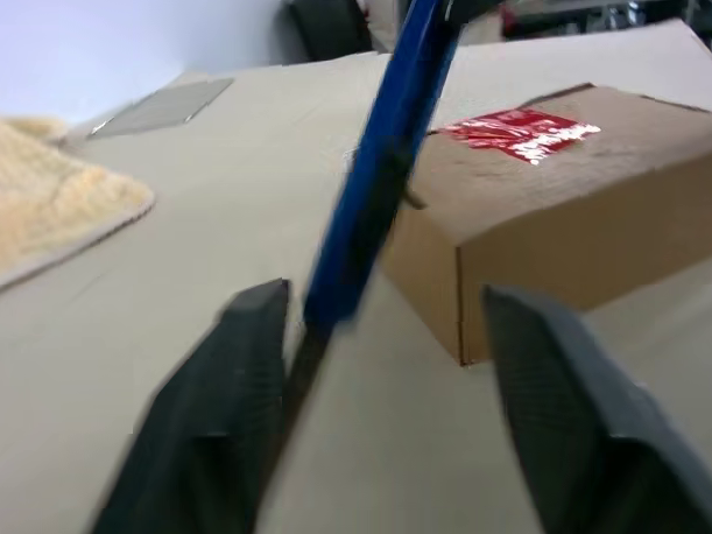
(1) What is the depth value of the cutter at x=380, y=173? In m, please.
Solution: About 0.102 m from the camera.
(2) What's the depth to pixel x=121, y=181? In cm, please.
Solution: The camera is 40.9 cm from pixel x=121, y=181.
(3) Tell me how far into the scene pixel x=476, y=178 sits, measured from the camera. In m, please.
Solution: Approximately 0.192 m.
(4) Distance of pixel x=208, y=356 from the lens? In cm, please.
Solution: 7.1 cm.
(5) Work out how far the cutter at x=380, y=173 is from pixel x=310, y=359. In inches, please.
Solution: Somewhere around 1.7 in.
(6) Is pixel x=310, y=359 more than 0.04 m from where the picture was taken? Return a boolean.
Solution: true
